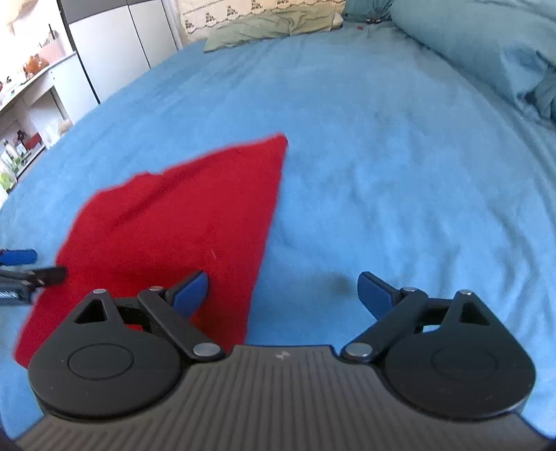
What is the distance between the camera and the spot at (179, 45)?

126.0 cm

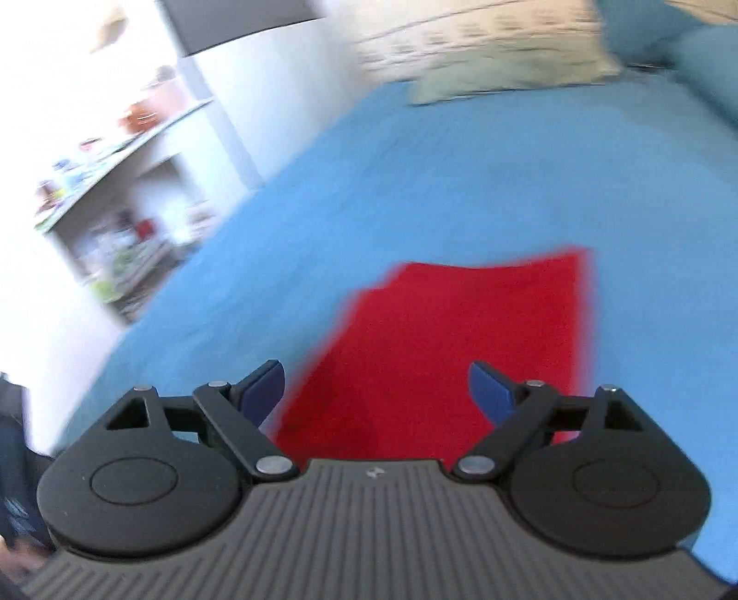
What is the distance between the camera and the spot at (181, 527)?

3.9 cm

